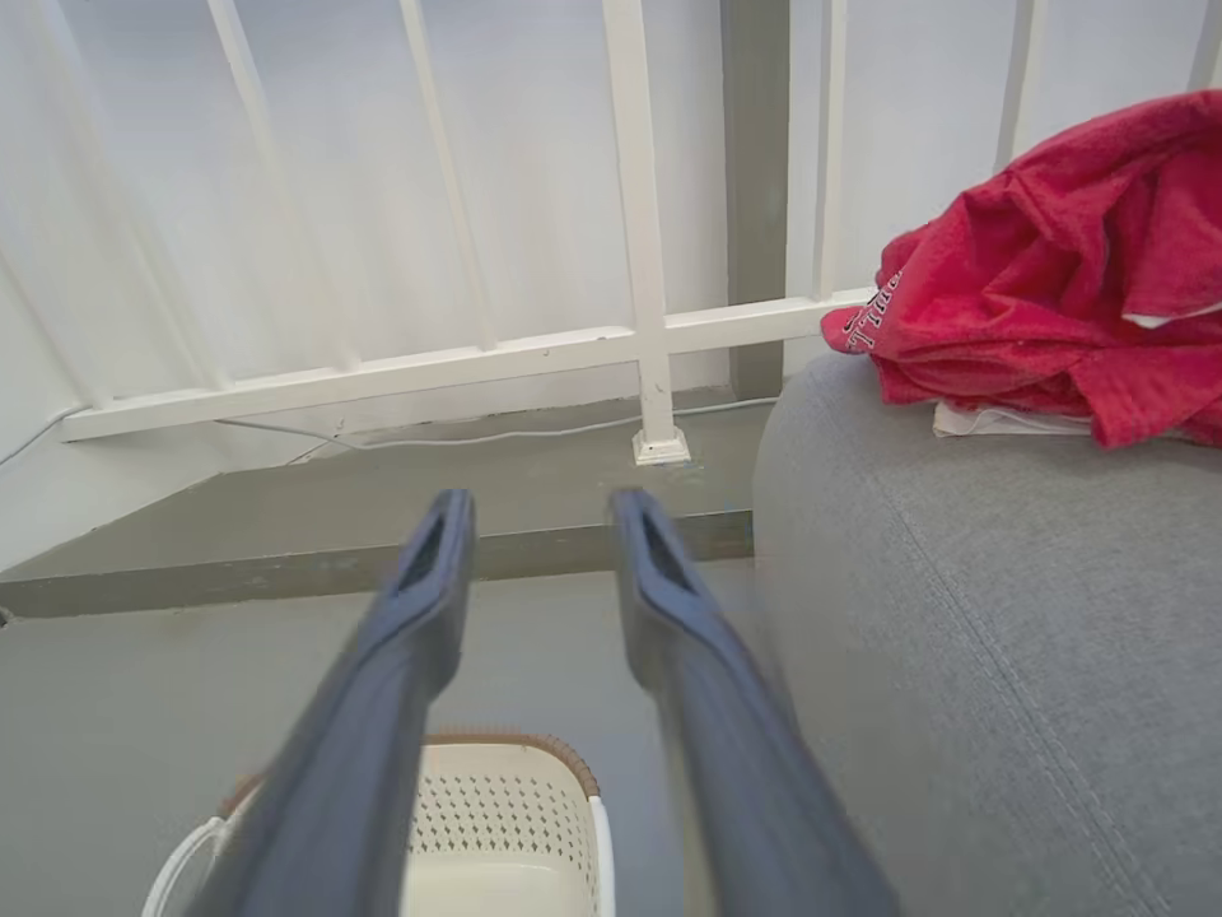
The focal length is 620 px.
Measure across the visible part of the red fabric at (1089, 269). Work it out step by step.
Actual span ≈ 13.3 cm
Opposite edges: (1076, 415), (1103, 115)
Apparent span = √((1103 − 1076)² + (415 − 115)²) = 301 px
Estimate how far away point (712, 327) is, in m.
0.752
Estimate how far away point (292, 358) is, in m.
1.093
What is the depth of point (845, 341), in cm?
36.8
